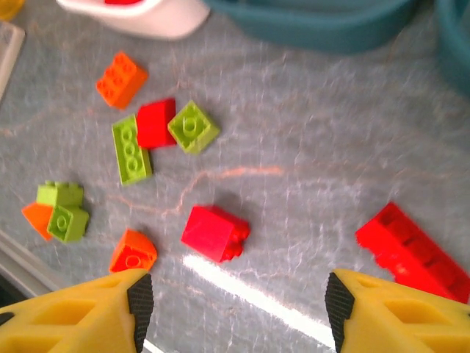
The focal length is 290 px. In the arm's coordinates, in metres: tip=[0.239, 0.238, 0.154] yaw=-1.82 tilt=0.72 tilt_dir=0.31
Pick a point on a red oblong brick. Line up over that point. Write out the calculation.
Red oblong brick: pixel (411, 250)
Spot straight below the gripper: (315, 242)
Gap right in the picture ≈ 0.060 m
Gap up in the picture ≈ 0.001 m
Picture right, in the arm's axes = (cos(yaw), sin(yaw)) = (cos(-1.82), sin(-1.82)) = (-0.247, -0.969)
Picture up, in the arm's axes = (-sin(yaw), cos(yaw)) = (0.969, -0.247)
Move = gap right × picture right + gap up × picture up = 0.060 × (-0.247, -0.969) + 0.001 × (0.969, -0.247) = (-0.014, -0.058) m
New position = tip + move = (0.239, 0.238) + (-0.014, -0.058) = (0.225, 0.180) m
Distance to move = √((-0.014)² + (-0.058)²) = 0.060 m
Lined up before moving (within 0.02 m)? 0.060 ≥ 0.02, so no
